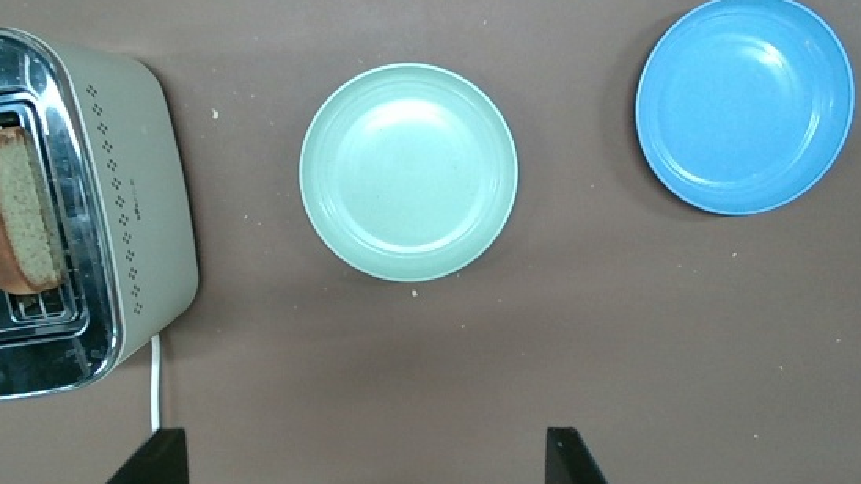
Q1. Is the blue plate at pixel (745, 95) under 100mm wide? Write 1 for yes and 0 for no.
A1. 0

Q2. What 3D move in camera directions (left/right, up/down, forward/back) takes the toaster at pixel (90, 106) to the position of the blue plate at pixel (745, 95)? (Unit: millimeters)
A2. right: 530mm / up: 35mm / forward: 143mm

